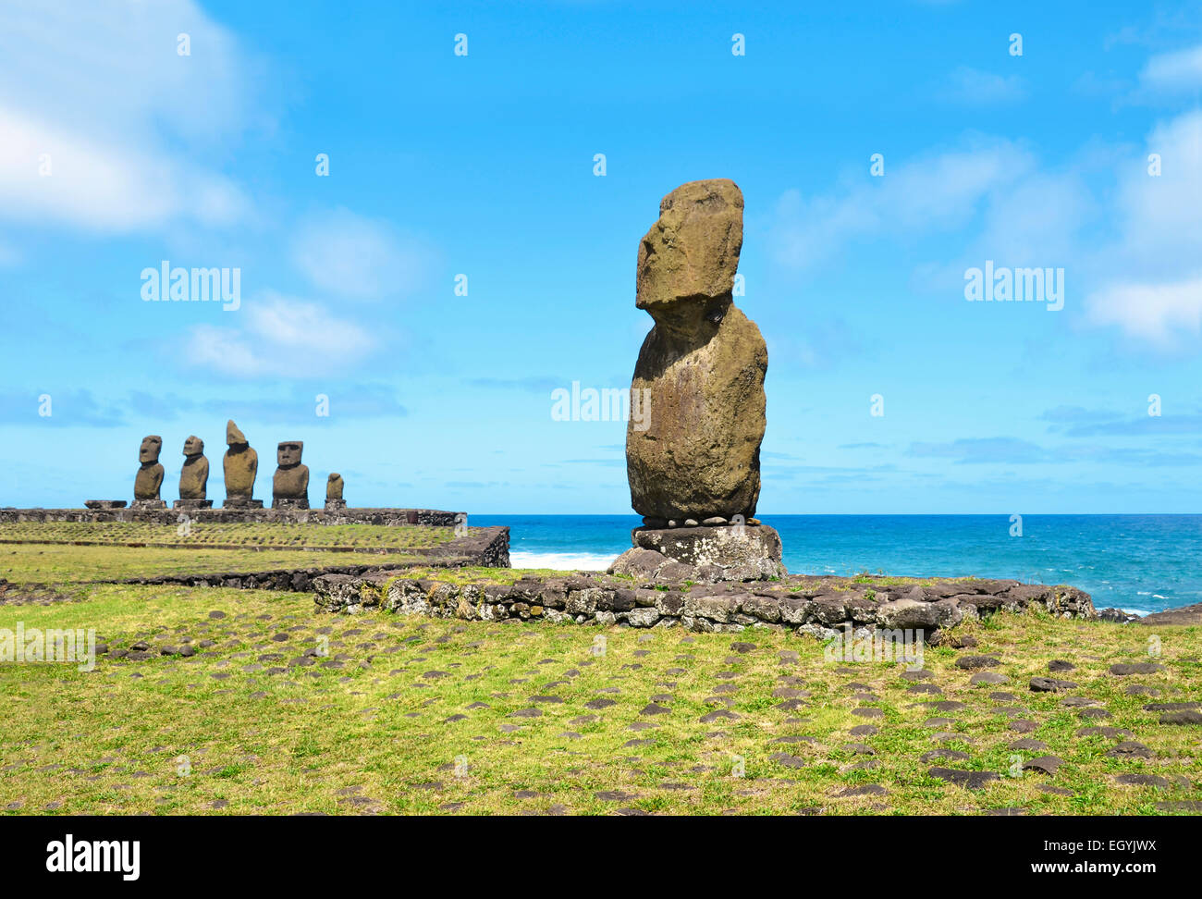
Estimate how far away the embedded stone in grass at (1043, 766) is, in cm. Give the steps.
Endpoints: (1023, 763), (1058, 770)
Real size: about 26.4 cm
Size in the image = sqrt((1058 - 1023)^2 + (770 - 763)^2) = 36 px
Focal length: about 850 px
Depth = focal length * real size / size in the image = 850 * 26.4 / 36 = 623.3 cm
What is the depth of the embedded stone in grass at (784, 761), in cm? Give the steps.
Endpoints: (770, 755), (804, 765)
Real size: about 29.3 cm
Size in the image = sqrt((804 - 770)^2 + (765 - 755)^2) = 35 px
Depth = focal length * real size / size in the image = 850 * 29.3 / 35 = 711.6 cm
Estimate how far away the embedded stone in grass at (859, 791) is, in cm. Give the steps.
Endpoints: (839, 793), (887, 791)
Real size: about 35.4 cm
Size in the image = sqrt((887 - 839)^2 + (793 - 791)^2) = 48 px
Depth = focal length * real size / size in the image = 850 * 35.4 / 48 = 626.9 cm
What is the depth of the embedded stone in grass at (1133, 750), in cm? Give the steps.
Endpoints: (1106, 752), (1154, 754)
Real size: about 37.1 cm
Size in the image = sqrt((1154 - 1106)^2 + (754 - 752)^2) = 48 px
Depth = focal length * real size / size in the image = 850 * 37.1 / 48 = 657.0 cm
